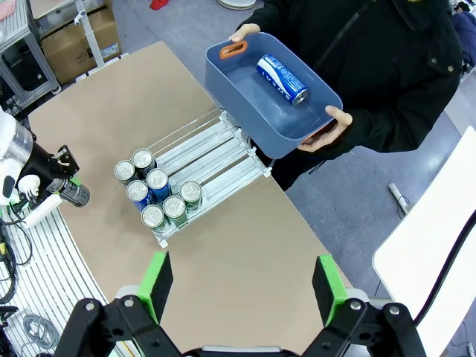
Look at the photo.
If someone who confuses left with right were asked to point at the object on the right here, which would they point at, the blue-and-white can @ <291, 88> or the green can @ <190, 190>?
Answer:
the green can
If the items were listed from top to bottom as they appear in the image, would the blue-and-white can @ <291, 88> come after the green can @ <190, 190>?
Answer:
no
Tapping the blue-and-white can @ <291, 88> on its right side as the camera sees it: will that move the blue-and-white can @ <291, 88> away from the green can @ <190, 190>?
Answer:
no
